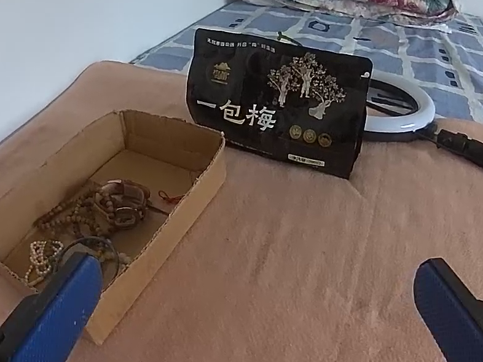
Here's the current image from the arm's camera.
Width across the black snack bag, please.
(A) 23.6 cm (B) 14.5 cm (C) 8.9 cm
B
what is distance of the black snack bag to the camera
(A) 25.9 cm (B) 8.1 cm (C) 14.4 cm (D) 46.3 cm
D
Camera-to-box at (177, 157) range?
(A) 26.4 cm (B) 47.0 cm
B
